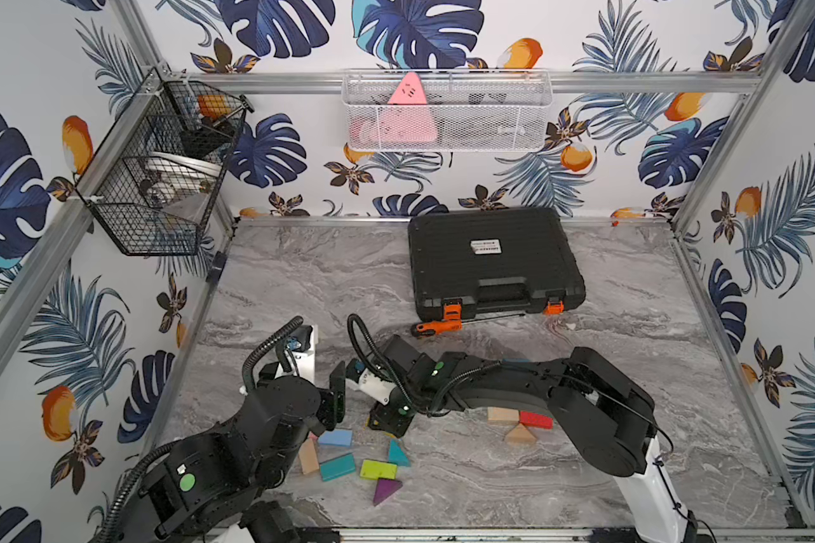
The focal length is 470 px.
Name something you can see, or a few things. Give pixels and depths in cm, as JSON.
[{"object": "natural wood triangle block", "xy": [516, 435], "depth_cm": 88.1}, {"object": "black corner bracket", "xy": [221, 257], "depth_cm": 116.3}, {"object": "teal rectangular block", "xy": [338, 467], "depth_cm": 84.7}, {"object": "black plastic tool case", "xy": [469, 261], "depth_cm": 108.5}, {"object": "black wire basket", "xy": [150, 188], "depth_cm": 85.2}, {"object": "purple triangle block", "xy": [385, 488], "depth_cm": 81.6}]
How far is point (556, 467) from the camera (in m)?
0.85
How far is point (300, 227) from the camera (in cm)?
122.8
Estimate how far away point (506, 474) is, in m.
0.85
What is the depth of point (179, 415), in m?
0.92
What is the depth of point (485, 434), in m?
0.89
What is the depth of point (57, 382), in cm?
70.2
